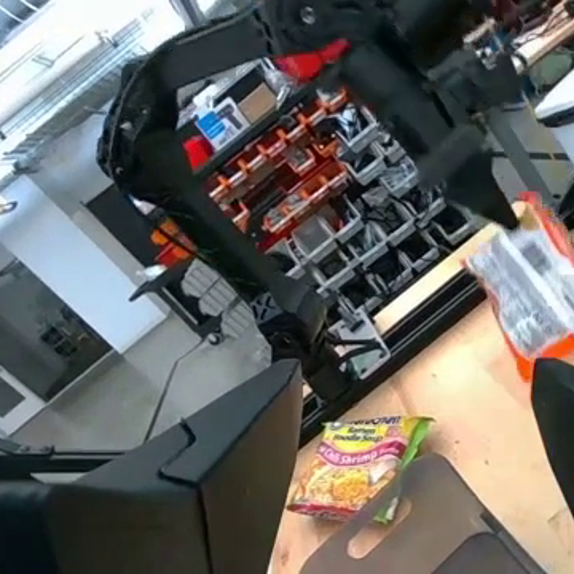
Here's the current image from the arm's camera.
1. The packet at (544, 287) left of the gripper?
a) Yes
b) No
b)
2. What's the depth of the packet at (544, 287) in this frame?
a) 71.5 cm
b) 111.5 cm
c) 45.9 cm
c)
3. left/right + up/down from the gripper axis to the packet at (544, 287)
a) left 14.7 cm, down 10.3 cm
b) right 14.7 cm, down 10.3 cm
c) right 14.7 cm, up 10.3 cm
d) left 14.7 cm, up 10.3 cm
b)
